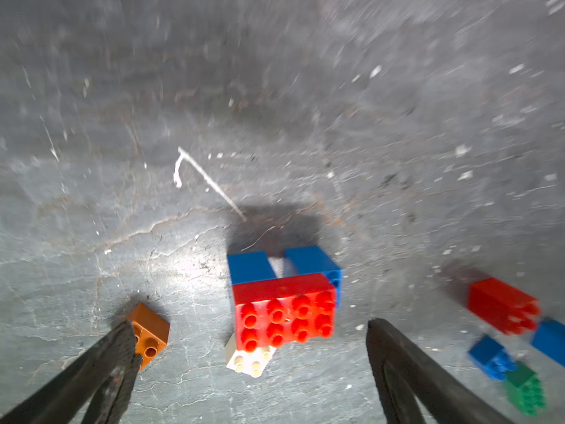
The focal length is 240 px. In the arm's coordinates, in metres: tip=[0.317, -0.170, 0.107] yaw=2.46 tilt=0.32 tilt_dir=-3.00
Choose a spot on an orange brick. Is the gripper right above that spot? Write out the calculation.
Orange brick: pixel (152, 327)
Going straight down, the gripper lands at: (226, 243)
Error right in the image ≈ -0.057 m
Error up in the image ≈ -0.052 m
Image right, in the arm's axes = (cos(yaw), sin(yaw)) = (cos(2.46), sin(2.46)) = (-0.777, 0.630)
Image up, in the arm's axes = (-sin(yaw), cos(yaw)) = (-0.630, -0.777)
Move = error right × image right + error up × image up = -0.057 × (-0.777, 0.630) + (-0.052) × (-0.630, -0.777) = (0.077, 0.004) m
Goal = tip + move = (0.317, -0.170) + (0.077, 0.004) = (0.394, -0.166) m
Length of the move = √(0.077² + 0.004²) = 0.077 m
Lined up (within 0.02 m)? 0.077 ≥ 0.02, so no
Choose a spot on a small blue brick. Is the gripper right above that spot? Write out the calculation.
Small blue brick: pixel (250, 268)
Going straight down, the gripper lands at: (226, 243)
Error right in the image ≈ 0.015 m
Error up in the image ≈ -0.011 m
Image right, in the arm's axes = (cos(yaw), sin(yaw)) = (cos(2.46), sin(2.46)) = (-0.777, 0.630)
Image up, in the arm's axes = (-sin(yaw), cos(yaw)) = (-0.630, -0.777)
Move = error right × image right + error up × image up = 0.015 × (-0.777, 0.630) + (-0.011) × (-0.630, -0.777) = (-0.005, 0.018) m
Goal = tip + move = (0.317, -0.170) + (-0.005, 0.018) = (0.312, -0.152) m
Length of the move = √((-0.005)² + 0.018²) = 0.019 m
Lined up (within 0.02 m)? 0.019 < 0.02, so yes
